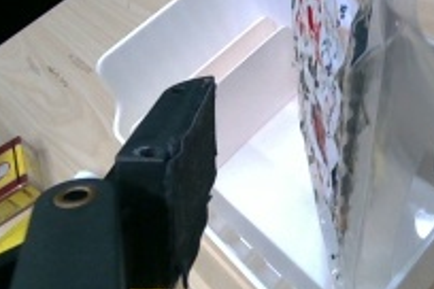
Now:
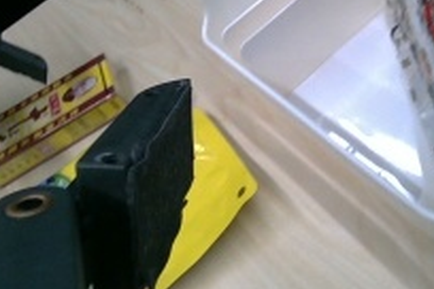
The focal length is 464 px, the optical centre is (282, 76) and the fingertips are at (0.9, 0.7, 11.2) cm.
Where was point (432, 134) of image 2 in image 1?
[329, 242]
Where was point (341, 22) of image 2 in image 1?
[255, 109]
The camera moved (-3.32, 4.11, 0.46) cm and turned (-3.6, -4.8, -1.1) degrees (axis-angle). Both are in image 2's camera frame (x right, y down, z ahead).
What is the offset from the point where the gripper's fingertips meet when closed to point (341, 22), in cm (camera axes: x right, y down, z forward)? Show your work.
Same point in image 1: (255, 109)
Lens distortion: small
Without the rotation = (255, 109) rotated by (3.6, 4.8, 1.1) degrees = (294, 80)
Disparity in y = 80 - 22 = 58 px
Pixels from centre = 80 - 76 = 4 px
Depth = (focal length * move down - pixels from centre * move ahead) / disparity = (464 * 4.11 - 4 * 0.46) / 58 = (1907.04 - 1.84) / 58 = 1905.2 / 58 = 32.8 cm
Right of the camera = (x - centre x) * depth / focal length = (341 - 282) * 32.8 / 464 = 4.2 cm
Down from the camera = (y - centre y) * depth / focal length = (22 - 76) * 32.8 / 464 = -3.8 cm
From the fingertips = (right, down, depth) - fingertips = (4.2, -3.8, 32.8) - (0.9, 0.7, 11.2) = (3.3, -4.5, 21.6) cm
Between the fingers? no
